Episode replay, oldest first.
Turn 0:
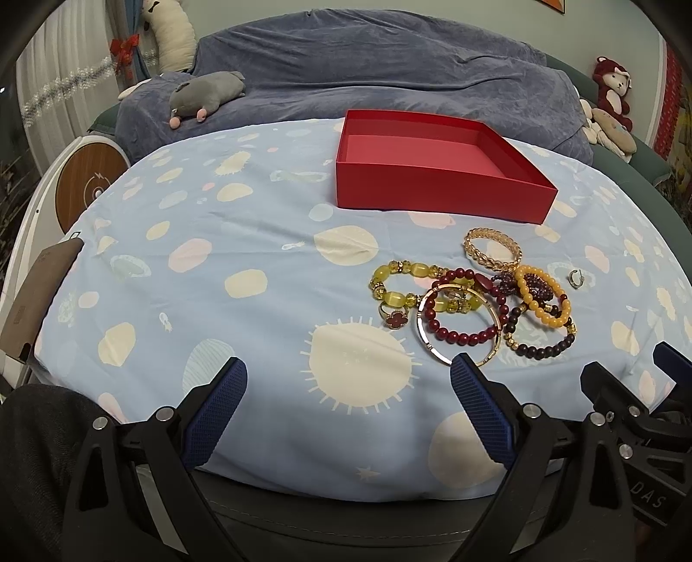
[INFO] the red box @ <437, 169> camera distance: 21 cm
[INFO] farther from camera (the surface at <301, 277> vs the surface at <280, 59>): the surface at <280, 59>
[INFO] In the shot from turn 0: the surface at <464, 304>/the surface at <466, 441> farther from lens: the surface at <464, 304>
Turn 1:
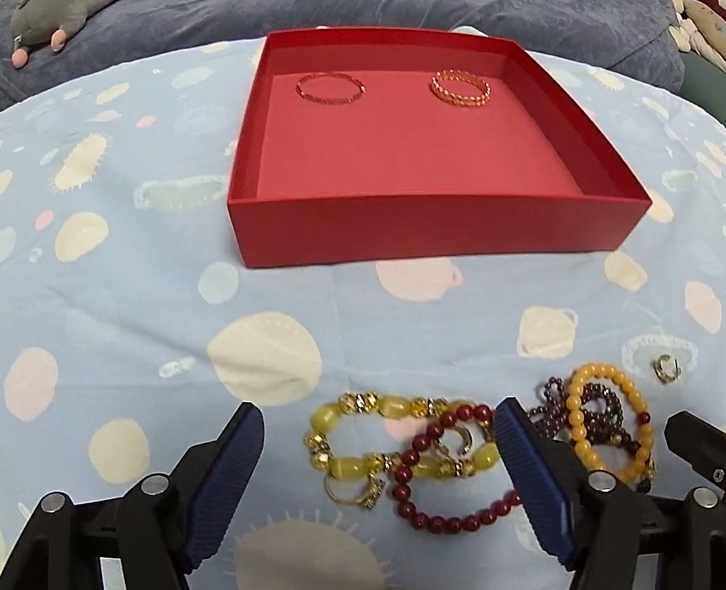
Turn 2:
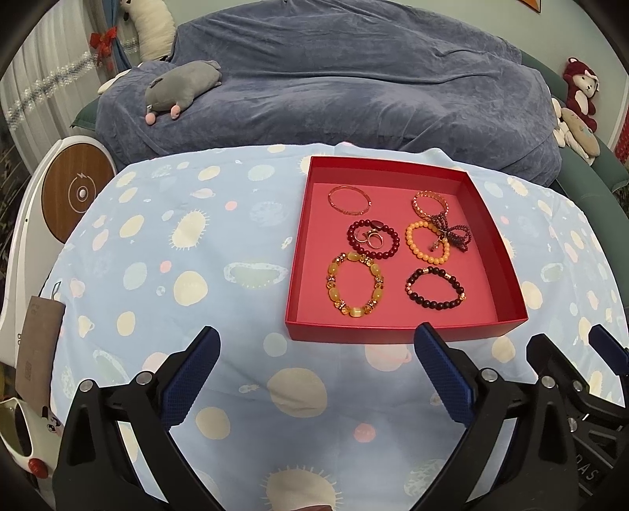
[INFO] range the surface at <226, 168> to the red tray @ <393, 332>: 38 cm
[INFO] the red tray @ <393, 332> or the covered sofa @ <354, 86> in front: the red tray
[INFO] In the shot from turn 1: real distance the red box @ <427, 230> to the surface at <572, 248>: 10 cm
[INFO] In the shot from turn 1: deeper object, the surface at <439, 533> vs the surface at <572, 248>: the surface at <572, 248>
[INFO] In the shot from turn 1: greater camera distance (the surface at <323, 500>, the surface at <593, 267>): the surface at <593, 267>
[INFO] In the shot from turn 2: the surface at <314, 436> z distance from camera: 17 cm
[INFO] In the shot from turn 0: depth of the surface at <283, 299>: 18 cm
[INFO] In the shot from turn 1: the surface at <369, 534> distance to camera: 14 cm
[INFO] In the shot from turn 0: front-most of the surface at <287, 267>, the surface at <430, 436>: the surface at <430, 436>
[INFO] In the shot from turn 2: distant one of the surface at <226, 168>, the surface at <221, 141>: the surface at <221, 141>
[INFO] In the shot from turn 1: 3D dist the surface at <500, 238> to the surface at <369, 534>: 16 cm
